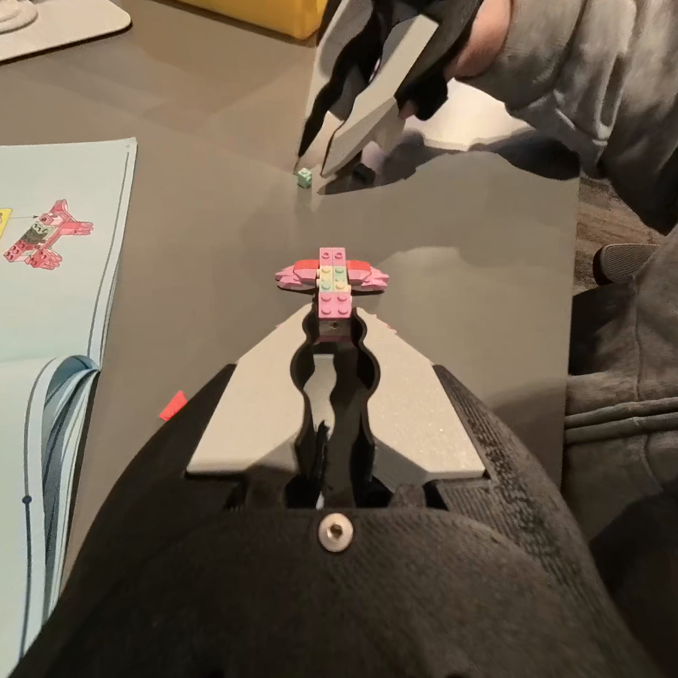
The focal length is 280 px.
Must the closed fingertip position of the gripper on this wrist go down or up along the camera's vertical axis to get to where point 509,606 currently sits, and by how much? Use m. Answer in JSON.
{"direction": "down", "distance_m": 0.055}

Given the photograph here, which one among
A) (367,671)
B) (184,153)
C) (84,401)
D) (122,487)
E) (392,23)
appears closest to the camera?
(367,671)

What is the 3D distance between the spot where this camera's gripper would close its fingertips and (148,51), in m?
0.369

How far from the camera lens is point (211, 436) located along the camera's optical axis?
0.234ft

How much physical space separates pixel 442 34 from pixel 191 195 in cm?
18.9

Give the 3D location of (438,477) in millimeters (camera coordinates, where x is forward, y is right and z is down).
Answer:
(63, 22, 31)

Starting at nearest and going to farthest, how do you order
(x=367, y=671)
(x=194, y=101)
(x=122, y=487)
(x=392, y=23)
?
(x=367, y=671) → (x=122, y=487) → (x=392, y=23) → (x=194, y=101)

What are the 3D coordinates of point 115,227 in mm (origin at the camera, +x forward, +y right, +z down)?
(193, -152, -76)

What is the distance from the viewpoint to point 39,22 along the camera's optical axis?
292mm

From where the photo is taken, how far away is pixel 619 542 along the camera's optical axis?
0.127m

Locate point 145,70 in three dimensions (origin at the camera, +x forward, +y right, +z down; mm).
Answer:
(277, -188, -261)

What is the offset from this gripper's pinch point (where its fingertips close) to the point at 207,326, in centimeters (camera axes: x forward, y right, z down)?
(1.6, -7.8, 0.7)

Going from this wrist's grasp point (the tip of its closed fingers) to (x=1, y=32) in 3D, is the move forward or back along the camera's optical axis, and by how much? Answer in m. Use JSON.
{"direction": "forward", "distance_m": 0.125}

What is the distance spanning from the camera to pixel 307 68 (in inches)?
11.94

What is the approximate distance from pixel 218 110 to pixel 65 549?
32.8 centimetres

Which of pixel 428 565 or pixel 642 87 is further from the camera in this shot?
pixel 642 87

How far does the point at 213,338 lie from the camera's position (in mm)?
166

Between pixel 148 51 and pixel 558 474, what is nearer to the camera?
pixel 558 474

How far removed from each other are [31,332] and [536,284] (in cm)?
31.5

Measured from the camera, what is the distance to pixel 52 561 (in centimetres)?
11.6

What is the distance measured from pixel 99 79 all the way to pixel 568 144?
42.6 centimetres

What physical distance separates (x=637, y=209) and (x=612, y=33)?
14.4 centimetres

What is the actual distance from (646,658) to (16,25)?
0.557 meters

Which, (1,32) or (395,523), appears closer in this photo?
(395,523)

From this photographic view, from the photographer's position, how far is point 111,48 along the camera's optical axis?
0.949 feet

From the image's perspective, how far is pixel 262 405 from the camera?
80mm

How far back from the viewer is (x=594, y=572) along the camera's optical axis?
0.161ft
